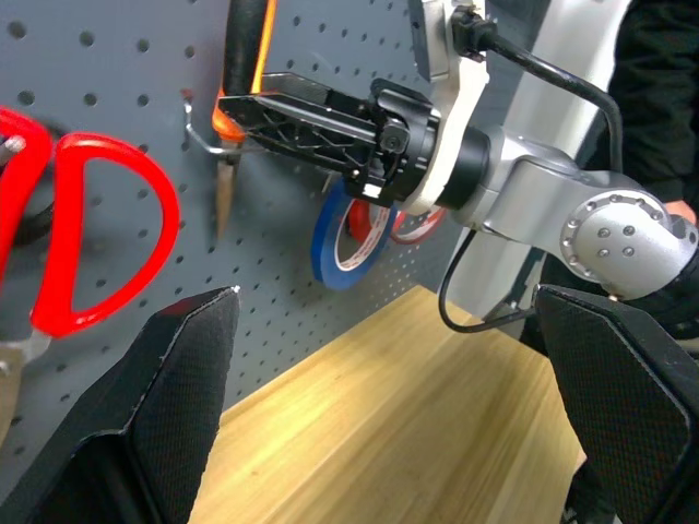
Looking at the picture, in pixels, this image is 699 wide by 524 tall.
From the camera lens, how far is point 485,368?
54.6 cm

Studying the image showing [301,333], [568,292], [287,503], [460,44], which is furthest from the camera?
[301,333]

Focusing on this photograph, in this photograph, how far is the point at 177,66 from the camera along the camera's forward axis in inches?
8.63

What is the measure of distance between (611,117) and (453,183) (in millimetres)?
78

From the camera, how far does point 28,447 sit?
256mm

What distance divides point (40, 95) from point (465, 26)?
18.2 cm

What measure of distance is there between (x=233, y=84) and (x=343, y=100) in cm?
5.9

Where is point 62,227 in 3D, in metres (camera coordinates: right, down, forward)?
(-0.106, -0.015, 0.160)

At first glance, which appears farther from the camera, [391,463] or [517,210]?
[391,463]

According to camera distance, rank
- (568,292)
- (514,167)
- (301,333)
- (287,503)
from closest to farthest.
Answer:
(568,292) → (514,167) → (287,503) → (301,333)

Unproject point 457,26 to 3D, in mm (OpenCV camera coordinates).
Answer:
(47, -103, 181)

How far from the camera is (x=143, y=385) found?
2.47 inches

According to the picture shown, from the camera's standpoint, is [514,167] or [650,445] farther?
[514,167]

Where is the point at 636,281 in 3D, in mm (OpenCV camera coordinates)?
(153, 8, 223)

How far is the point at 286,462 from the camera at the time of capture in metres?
0.369

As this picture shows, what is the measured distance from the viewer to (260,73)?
19.9 centimetres

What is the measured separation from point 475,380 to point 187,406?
0.497 m

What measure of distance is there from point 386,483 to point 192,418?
34.9 cm

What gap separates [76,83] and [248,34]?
0.261 ft

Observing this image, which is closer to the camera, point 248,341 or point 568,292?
point 568,292

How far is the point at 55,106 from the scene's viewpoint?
186 millimetres

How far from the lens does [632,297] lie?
0.762ft

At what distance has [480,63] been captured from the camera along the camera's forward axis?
0.641 ft
